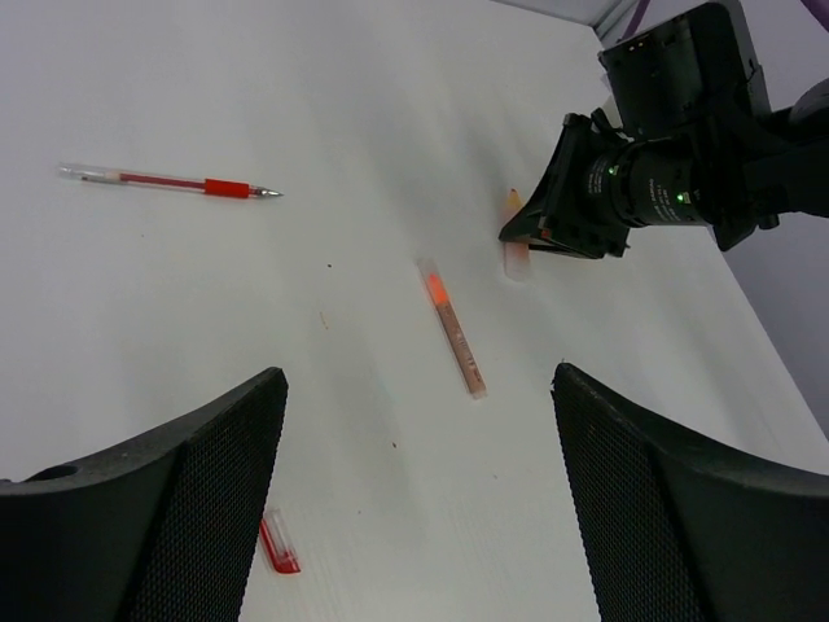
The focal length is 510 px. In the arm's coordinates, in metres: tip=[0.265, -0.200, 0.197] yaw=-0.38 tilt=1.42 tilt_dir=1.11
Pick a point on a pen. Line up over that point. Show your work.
Pen: at (75, 171)
Where the gripper would land: (271, 487)
Offset right in the image ≈ -0.148 m
Offset up in the image ≈ 0.174 m
Image right, in the arm's axes = (cos(yaw), sin(yaw)) = (cos(-0.38), sin(-0.38)) = (0.929, -0.371)
Image up, in the arm's axes = (-sin(yaw), cos(yaw)) = (0.371, 0.929)
Move = offset right × image right + offset up × image up = -0.148 × (0.929, -0.371) + 0.174 × (0.371, 0.929) = (-0.073, 0.217) m
New position = tip + move = (0.265, -0.200) + (-0.073, 0.217) = (0.192, 0.017) m
Distance to move = √((-0.073)² + 0.217²) = 0.229 m
Already lined up (within 0.02 m)? 0.229 ≥ 0.02, so no
